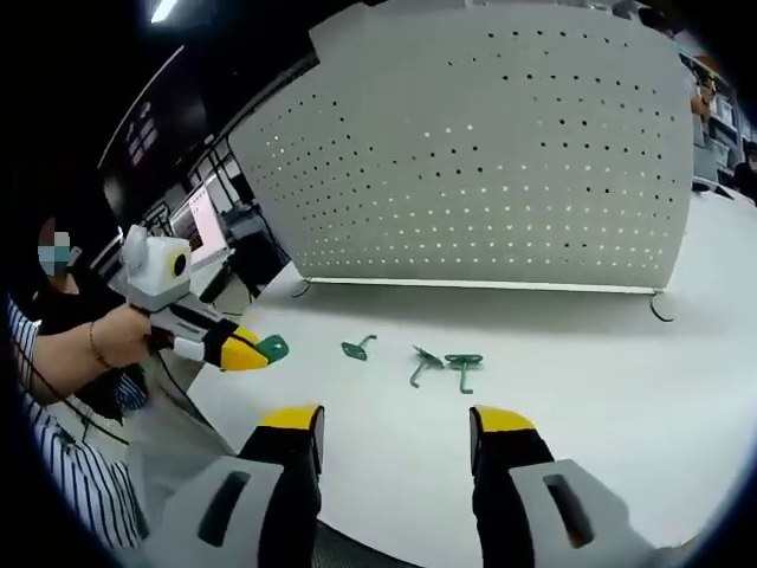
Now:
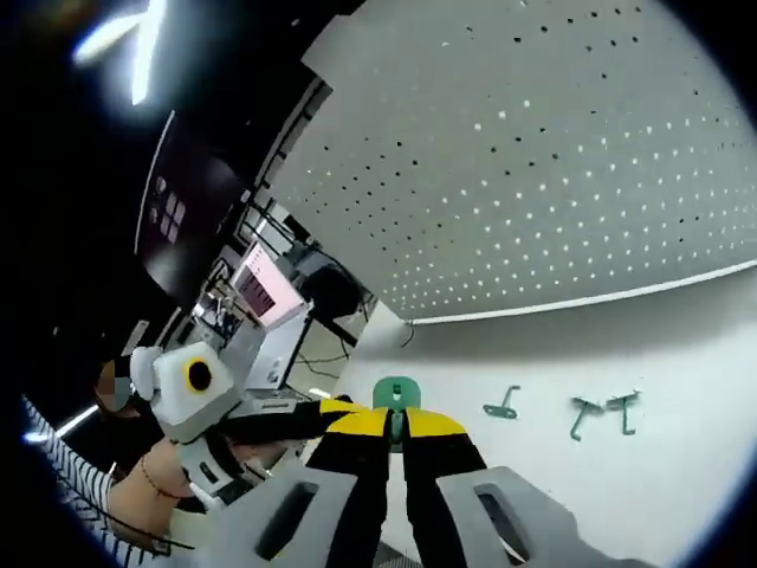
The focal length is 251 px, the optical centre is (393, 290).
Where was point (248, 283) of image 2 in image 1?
[184, 221]
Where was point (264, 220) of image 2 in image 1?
[214, 175]
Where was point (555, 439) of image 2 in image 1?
[395, 383]
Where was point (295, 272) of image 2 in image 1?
[227, 232]
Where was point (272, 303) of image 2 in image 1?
[200, 244]
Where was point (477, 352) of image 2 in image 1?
[351, 307]
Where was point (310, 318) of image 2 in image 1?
[228, 263]
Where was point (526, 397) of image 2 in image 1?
[380, 345]
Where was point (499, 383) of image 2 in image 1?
[361, 332]
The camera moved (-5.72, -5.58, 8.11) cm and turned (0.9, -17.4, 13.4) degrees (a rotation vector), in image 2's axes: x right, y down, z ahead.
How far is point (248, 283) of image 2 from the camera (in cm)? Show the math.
Match in image 1: (184, 221)
Lens distortion: too large to triangulate
Depth ≈ 72.7 cm
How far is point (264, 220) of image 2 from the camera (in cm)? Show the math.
Match in image 1: (214, 175)
Lens distortion: too large to triangulate
Depth ≈ 537.5 cm
